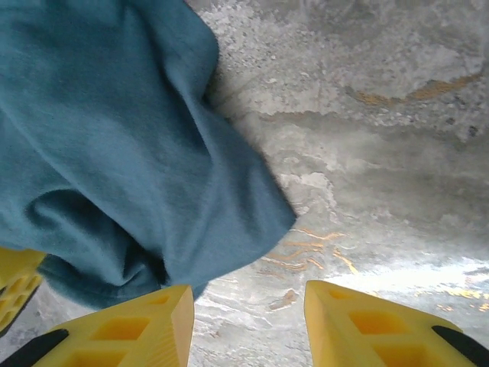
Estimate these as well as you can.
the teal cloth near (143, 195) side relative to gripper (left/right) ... left
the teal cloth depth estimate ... 14.8 cm
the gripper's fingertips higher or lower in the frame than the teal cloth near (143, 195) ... lower
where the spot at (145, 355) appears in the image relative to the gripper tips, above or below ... below
